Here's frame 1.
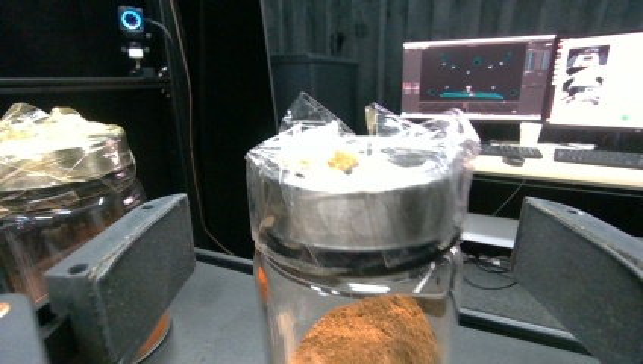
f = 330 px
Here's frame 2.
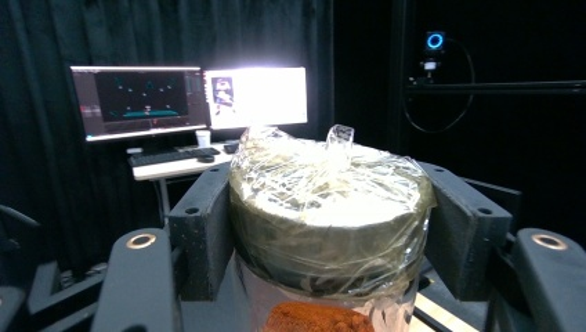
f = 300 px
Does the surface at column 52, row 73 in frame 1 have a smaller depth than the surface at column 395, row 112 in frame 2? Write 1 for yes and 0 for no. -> 1
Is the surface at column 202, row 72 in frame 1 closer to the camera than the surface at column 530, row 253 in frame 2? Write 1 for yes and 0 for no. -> 0
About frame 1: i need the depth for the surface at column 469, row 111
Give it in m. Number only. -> 1.72
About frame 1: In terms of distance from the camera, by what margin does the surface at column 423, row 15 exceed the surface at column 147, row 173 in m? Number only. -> 0.57
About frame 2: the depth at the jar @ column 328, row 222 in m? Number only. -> 0.07
